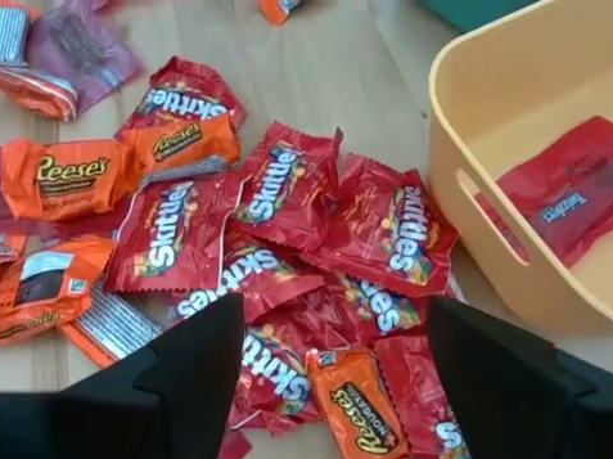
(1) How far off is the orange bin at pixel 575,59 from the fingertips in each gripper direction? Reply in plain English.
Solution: Move the gripper 14.2 centimetres right, 6.5 centimetres up and 15.3 centimetres forward.
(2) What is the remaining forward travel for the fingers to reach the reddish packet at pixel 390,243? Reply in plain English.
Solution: Something like 9.9 centimetres.
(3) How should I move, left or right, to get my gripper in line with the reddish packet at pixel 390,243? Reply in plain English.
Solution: It's right for the reddish packet at pixel 390,243.
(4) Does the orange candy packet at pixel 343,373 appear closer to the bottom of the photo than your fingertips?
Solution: Yes.
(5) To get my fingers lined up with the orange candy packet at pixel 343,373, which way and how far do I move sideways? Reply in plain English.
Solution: Close to 0.9 centimetres right.
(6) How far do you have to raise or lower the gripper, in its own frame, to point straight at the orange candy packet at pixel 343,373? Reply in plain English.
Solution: The up/down offset of the orange candy packet at pixel 343,373 from the tool axis, in the gripper's own frame, is 6.8 centimetres down.
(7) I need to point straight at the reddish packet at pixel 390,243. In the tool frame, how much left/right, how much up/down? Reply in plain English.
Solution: The alignment correction needed for the reddish packet at pixel 390,243 in the gripper's frame is 3.5 centimetres right and 2.3 centimetres down.
